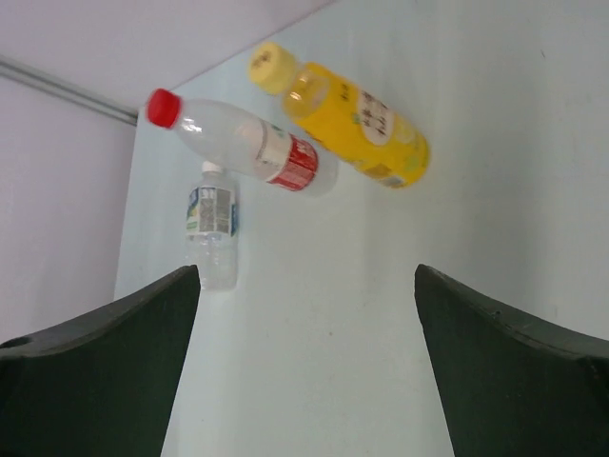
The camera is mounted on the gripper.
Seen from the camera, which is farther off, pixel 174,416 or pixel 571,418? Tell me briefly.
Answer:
Pixel 174,416 is further.
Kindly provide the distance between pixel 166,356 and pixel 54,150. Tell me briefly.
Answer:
Just about 84.8 cm.
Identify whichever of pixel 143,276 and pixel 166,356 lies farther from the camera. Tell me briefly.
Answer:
I'd go with pixel 143,276.
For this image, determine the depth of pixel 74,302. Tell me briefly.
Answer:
It's 79.0 cm away.
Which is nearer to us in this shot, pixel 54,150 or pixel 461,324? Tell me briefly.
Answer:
Pixel 461,324 is closest.
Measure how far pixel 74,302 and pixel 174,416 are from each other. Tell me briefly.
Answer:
Looks like 37.1 cm.
